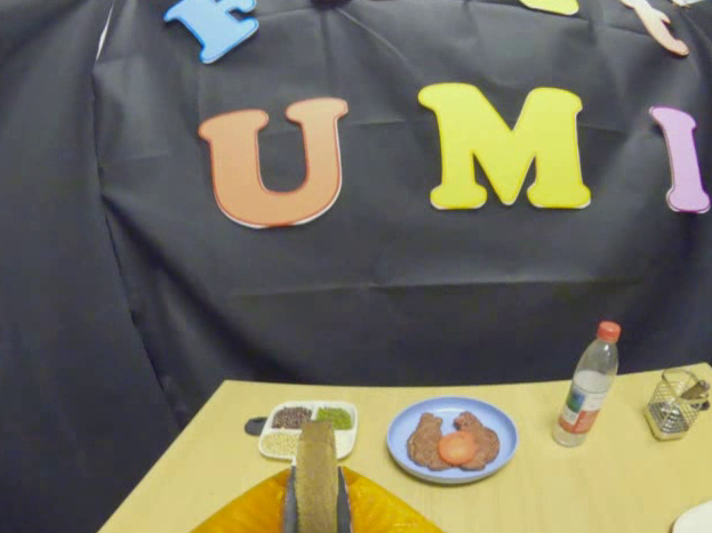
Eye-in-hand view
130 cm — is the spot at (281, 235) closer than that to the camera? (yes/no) yes
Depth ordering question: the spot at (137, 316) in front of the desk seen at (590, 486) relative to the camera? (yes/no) no
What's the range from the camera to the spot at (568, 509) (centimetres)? 32 cm
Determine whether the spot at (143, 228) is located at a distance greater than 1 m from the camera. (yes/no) no
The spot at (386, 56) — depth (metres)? 0.67 m
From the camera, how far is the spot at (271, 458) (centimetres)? 50 cm
